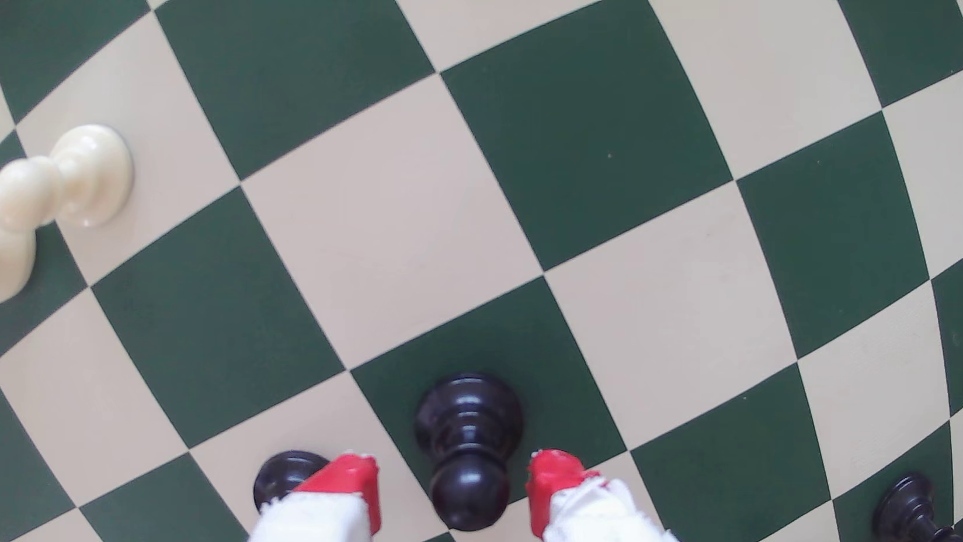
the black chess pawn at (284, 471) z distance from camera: 12 cm.
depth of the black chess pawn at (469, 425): 11 cm.
